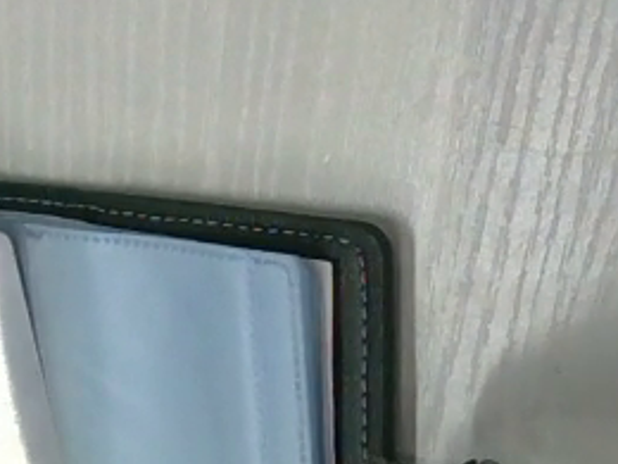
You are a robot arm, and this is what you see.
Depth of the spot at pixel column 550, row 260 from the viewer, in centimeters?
Somewhere near 14.6 cm.
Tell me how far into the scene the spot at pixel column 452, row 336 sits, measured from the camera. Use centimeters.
The camera is 15.7 cm from the spot at pixel column 452, row 336.
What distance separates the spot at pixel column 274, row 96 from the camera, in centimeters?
About 16.7 cm from the camera.
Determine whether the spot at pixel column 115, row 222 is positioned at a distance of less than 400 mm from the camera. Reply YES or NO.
YES
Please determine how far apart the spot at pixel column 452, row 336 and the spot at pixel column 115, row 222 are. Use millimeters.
Around 64 mm.
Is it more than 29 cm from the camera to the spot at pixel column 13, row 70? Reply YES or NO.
NO
